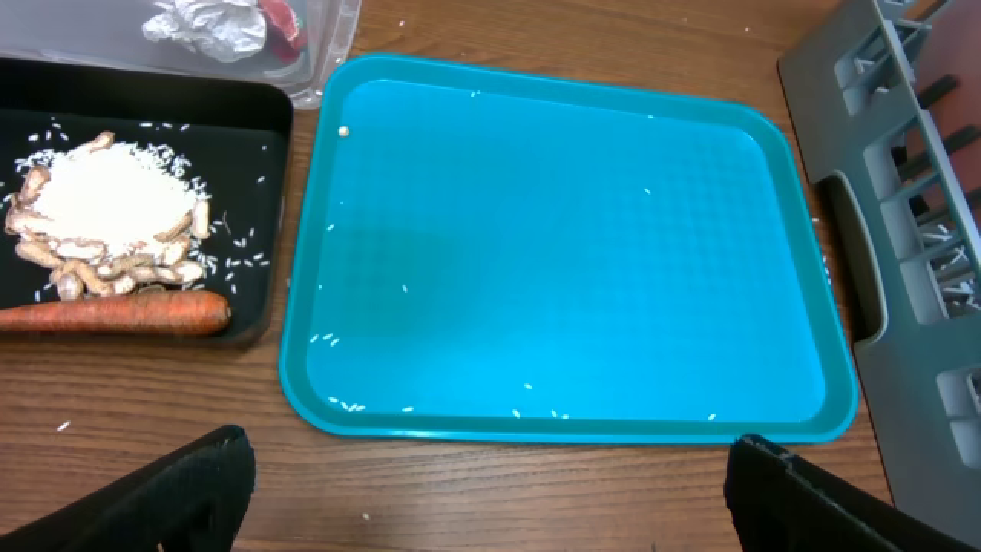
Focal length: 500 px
Operator: Figure out the distance from the fingertips to the black tray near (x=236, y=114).
A: 182 millimeters
B: 360 millimeters
Robot: B
